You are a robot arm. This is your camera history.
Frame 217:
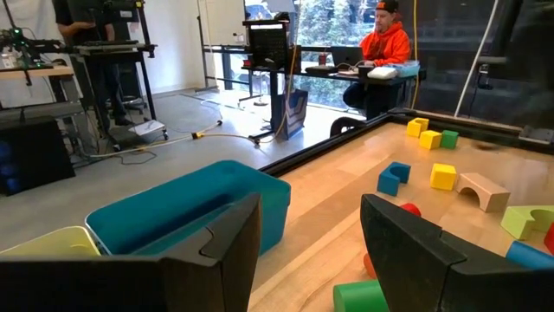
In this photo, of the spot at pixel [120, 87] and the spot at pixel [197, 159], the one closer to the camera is the spot at pixel [197, 159].
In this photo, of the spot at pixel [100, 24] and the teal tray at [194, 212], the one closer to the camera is the teal tray at [194, 212].
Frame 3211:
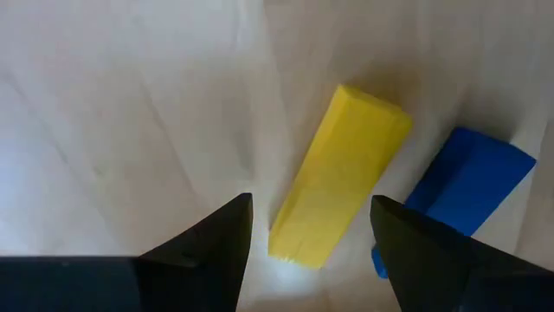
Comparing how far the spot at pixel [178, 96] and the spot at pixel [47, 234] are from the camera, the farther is the spot at pixel [47, 234].
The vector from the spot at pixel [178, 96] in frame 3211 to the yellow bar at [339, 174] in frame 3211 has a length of 0.2ft.
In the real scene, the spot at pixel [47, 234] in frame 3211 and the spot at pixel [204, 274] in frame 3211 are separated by 0.4ft, point to point.
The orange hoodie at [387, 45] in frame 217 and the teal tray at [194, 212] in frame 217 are 8.4ft apart.
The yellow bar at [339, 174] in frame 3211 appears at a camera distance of 0.3ft.
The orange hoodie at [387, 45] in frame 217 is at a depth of 8.0ft.
